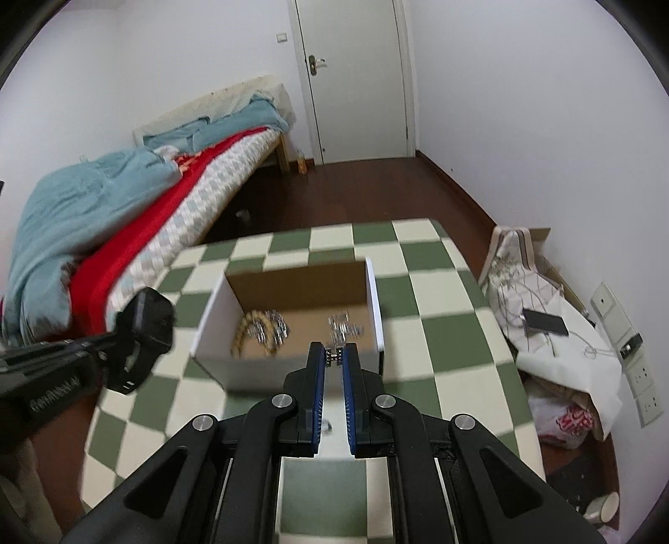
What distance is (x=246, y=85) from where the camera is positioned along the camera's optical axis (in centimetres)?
156.2

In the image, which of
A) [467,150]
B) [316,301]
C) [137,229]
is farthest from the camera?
[467,150]

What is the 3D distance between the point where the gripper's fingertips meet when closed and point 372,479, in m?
0.14

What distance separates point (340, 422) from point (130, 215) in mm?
795

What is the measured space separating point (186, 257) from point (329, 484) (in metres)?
0.48

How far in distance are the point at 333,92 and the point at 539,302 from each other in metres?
2.07

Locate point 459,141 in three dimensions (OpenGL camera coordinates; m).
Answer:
(0.753, 0.852, -1.229)

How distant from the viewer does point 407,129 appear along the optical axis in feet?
6.28

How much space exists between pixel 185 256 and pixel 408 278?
0.44 meters

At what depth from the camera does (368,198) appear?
5.062 ft

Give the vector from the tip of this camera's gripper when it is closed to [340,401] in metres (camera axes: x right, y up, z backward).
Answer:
(0.006, -0.079, -0.109)

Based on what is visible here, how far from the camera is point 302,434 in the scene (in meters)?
0.06

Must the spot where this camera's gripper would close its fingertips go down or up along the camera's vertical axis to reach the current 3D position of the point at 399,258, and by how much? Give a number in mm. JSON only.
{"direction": "up", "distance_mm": 76}

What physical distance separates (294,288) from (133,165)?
0.92 m

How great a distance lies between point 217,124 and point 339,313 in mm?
2014

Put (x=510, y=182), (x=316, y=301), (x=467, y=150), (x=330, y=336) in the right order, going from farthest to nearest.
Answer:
(x=467, y=150) → (x=510, y=182) → (x=316, y=301) → (x=330, y=336)

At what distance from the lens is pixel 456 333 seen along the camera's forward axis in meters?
0.27

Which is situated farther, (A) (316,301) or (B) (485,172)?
(B) (485,172)

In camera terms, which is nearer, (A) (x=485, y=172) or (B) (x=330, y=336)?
(B) (x=330, y=336)

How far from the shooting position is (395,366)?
0.844ft

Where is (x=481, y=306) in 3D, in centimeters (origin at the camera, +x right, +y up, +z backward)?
(19.3, -2.9, -29.6)

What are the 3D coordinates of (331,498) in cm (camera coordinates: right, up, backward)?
(-0.1, -18.4, -16.6)

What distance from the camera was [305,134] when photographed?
1960mm

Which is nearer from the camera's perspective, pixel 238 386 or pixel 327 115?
pixel 238 386

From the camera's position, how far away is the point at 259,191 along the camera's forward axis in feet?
6.16

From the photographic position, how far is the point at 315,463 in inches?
7.58

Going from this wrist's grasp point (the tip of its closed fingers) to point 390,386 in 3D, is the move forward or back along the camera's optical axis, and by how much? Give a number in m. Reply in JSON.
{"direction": "forward", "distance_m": 0.113}
